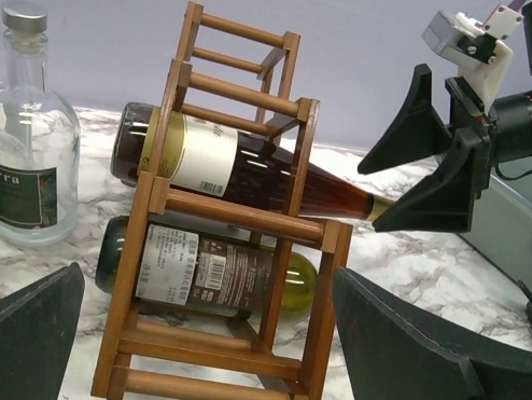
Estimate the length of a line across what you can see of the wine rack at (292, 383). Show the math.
True size ≈ 12.9 cm
Edges: (134, 198), (350, 238)
Size in pixels = √((350 − 134)² + (238 − 198)²) = 220 px
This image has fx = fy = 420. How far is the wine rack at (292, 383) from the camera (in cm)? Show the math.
Distance = focal length × true size ÷ size in pixels = 420 × 12.9 ÷ 220 = 24.6 cm
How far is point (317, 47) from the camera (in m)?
0.688
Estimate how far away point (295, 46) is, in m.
0.472
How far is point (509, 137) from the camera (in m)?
0.347
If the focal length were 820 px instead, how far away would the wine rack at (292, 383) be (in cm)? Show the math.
Distance = focal length × true size ÷ size in pixels = 820 × 12.9 ÷ 220 = 48.1 cm
